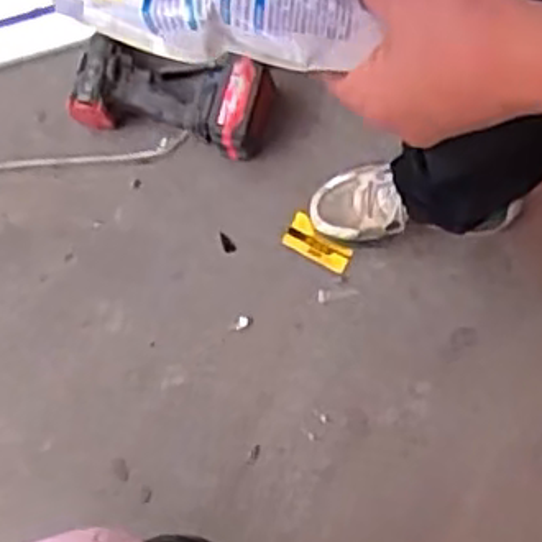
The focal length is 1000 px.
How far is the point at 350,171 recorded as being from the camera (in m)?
1.224

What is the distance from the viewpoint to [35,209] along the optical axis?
129.0 cm

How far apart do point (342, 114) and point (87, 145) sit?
319 mm

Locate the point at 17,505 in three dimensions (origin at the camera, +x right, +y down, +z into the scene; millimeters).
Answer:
(-302, 280, 1210)

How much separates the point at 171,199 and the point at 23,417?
0.323 meters

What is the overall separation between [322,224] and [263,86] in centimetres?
18.3

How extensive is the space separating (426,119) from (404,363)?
0.796 metres

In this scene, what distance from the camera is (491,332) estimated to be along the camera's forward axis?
3.935 ft

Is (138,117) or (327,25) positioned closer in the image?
(327,25)

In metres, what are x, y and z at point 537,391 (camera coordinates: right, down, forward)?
(0.319, 0.144, 1.171)

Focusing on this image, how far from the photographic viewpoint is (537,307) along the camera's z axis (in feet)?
3.912

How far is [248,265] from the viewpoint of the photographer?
4.135 feet

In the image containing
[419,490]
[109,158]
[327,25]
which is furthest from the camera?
[109,158]

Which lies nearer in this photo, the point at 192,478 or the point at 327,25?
the point at 327,25

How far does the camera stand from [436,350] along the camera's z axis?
1.204 metres

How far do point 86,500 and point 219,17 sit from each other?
0.843 m

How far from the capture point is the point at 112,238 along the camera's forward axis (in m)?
1.276

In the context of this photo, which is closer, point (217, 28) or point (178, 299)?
point (217, 28)

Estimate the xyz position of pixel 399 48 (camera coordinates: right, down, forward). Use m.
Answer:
(0.057, -0.098, 0.447)

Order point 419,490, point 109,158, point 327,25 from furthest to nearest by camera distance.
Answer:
1. point 109,158
2. point 419,490
3. point 327,25

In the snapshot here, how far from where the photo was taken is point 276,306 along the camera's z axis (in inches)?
49.15

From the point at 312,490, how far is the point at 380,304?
240mm

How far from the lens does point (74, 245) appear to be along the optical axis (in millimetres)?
1279
